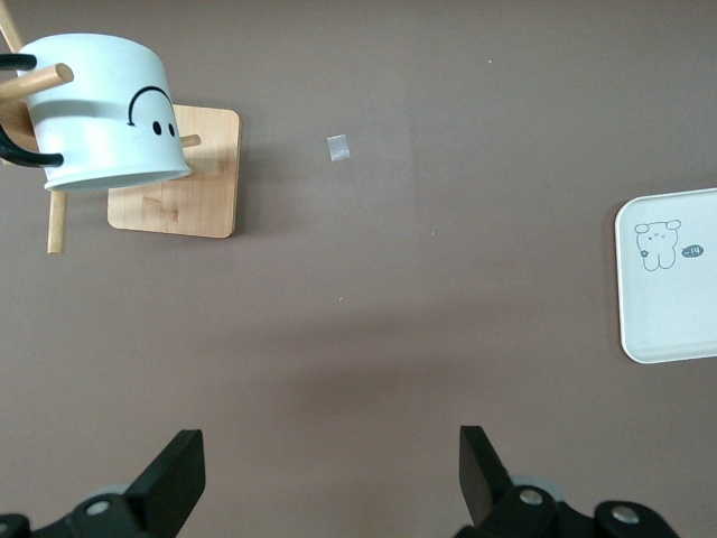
the spot at pixel (252,479) observed depth - 59.5 centimetres
the spot at pixel (110,149) depth estimate - 27.3 centimetres
estimated depth of the spot at pixel (483,247) - 56.1 centimetres
dist the spot at pixel (110,149) to the spot at pixel (483,247) - 43.0 centimetres
depth of the spot at pixel (673,389) - 57.8 centimetres
estimated depth of the spot at pixel (296,177) - 55.4 centimetres
depth of the spot at pixel (43,356) - 57.9 centimetres
